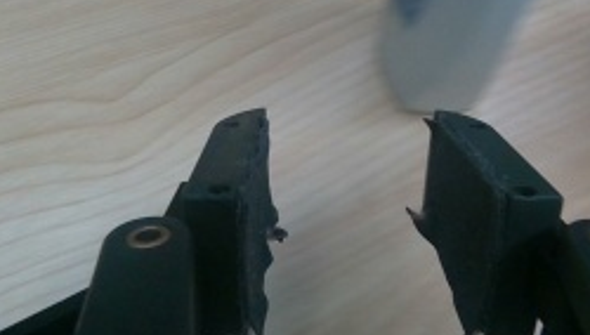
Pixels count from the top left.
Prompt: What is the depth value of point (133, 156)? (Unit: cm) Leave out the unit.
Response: 17

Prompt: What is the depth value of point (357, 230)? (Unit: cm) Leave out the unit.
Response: 16

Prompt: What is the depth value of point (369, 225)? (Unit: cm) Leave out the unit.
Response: 16

